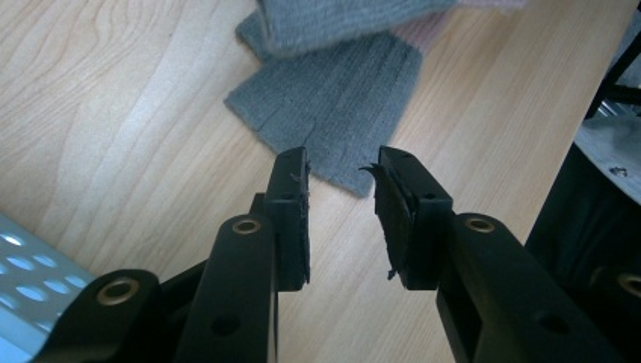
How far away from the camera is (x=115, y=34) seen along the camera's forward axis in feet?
0.57

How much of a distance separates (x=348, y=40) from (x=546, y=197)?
0.559 ft

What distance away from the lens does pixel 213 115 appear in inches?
7.10

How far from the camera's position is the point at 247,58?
18.9cm

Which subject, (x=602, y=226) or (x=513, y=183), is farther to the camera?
(x=602, y=226)

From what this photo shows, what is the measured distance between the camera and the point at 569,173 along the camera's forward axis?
0.24m

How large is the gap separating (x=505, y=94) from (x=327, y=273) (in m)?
0.17

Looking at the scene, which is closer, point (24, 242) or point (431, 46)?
point (24, 242)

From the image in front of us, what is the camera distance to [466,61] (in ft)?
0.74

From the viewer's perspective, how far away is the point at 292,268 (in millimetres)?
86

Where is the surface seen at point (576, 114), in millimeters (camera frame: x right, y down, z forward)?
(190, -50, 241)

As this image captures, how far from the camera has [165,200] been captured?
0.17 metres

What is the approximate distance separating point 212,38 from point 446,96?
0.494ft

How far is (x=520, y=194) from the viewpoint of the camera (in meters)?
0.22

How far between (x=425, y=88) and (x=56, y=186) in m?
0.21

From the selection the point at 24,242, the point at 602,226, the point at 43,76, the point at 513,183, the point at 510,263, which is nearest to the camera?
the point at 510,263

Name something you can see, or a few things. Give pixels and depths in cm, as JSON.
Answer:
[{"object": "light blue perforated basket", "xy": [23, 257], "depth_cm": 12.4}]

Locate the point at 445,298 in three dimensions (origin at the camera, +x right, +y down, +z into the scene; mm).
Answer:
(30, 28, 78)
